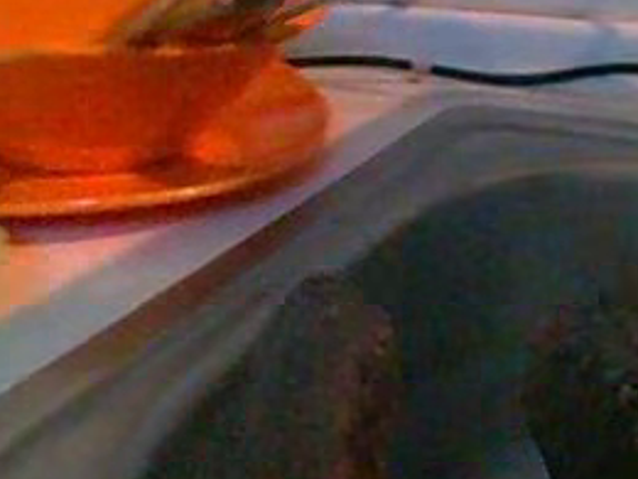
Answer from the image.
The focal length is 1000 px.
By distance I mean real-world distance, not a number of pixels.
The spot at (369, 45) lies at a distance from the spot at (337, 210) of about 213 millimetres.
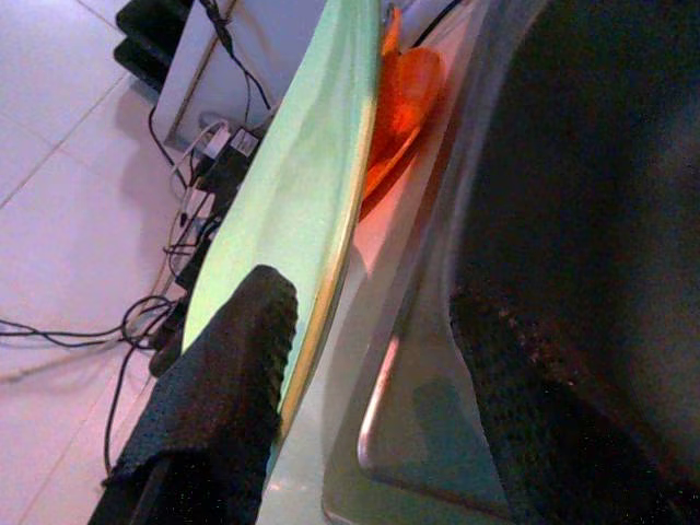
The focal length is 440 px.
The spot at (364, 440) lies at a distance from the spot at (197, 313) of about 128 millimetres.
